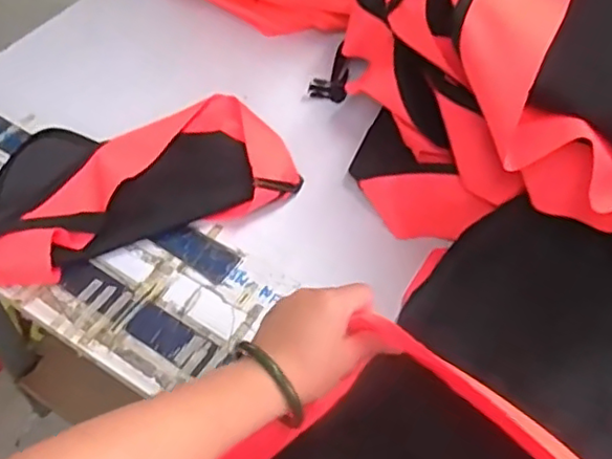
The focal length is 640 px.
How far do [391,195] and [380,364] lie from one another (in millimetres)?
213

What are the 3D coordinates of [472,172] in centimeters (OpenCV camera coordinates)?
(17.0, -5.9, 66.2)

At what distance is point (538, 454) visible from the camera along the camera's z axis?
1.453 feet

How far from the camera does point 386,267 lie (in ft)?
2.234

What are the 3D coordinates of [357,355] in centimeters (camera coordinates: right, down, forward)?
(3.9, 9.4, 48.1)

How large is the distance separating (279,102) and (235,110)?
0.101 meters

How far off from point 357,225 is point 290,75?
272 mm

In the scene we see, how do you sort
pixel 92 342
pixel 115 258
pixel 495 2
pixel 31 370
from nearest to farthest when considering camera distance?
pixel 495 2 → pixel 92 342 → pixel 115 258 → pixel 31 370

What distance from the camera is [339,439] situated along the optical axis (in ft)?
1.828

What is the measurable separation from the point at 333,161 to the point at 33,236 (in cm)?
34.9

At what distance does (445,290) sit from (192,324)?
249 mm

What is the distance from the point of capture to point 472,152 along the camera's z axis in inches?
25.98

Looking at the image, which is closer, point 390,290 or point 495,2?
point 495,2

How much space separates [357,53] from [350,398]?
0.457 metres

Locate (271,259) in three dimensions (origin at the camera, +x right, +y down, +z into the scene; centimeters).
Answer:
(-3.7, 3.2, 68.6)

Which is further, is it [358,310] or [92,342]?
[92,342]

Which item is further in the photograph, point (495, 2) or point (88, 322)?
point (88, 322)

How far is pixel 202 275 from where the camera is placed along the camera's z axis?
667 mm

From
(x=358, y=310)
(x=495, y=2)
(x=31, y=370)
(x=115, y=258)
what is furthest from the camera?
(x=31, y=370)

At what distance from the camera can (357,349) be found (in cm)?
48.1

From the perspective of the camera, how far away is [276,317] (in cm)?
47.9

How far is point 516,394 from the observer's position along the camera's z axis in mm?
528

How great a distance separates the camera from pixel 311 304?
0.469m
